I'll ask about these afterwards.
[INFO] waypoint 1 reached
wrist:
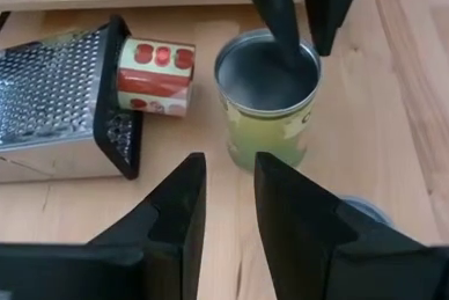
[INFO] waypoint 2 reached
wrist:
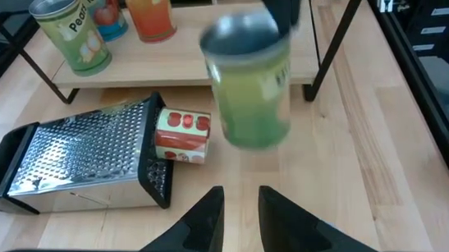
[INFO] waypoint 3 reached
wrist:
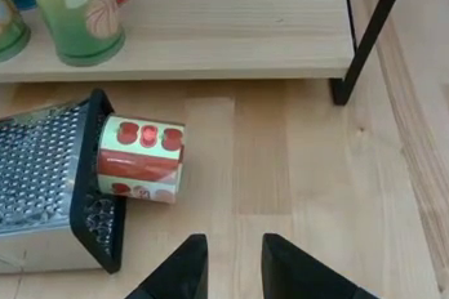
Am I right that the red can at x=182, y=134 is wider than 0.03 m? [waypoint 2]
Yes

